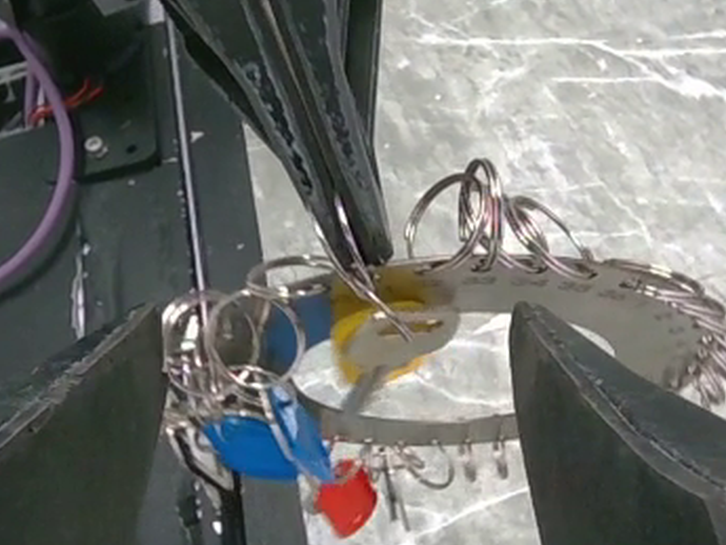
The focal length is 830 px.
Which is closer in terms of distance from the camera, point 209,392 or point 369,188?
point 369,188

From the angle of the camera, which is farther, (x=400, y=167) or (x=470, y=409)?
(x=400, y=167)

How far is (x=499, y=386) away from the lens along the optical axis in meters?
0.40

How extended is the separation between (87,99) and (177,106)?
56 millimetres

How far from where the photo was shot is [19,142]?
50.4 centimetres

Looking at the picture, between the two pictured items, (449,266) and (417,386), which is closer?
(449,266)

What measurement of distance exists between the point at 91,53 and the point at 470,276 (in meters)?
0.40

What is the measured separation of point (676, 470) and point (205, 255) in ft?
1.32

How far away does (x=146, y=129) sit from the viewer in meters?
0.49

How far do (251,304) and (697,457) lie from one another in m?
0.12

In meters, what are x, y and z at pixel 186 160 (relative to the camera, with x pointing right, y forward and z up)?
(-0.106, 0.492, 0.067)

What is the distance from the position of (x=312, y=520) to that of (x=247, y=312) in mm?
233

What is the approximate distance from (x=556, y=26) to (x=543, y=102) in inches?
2.34

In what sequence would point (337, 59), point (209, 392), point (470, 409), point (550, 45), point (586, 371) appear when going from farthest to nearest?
point (550, 45), point (470, 409), point (209, 392), point (337, 59), point (586, 371)

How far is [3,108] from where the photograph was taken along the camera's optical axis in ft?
1.70

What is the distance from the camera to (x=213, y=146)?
19.48 inches

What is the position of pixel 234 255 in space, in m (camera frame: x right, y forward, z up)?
(-0.071, 0.459, 0.010)

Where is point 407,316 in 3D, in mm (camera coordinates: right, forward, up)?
(9, 176, -9)

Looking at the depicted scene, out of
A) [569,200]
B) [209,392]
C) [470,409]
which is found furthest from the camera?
[569,200]

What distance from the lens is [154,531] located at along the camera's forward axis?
0.39 m

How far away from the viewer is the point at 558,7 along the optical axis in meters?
0.51

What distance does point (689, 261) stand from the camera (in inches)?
16.53

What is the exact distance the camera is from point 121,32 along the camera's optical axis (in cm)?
50.4
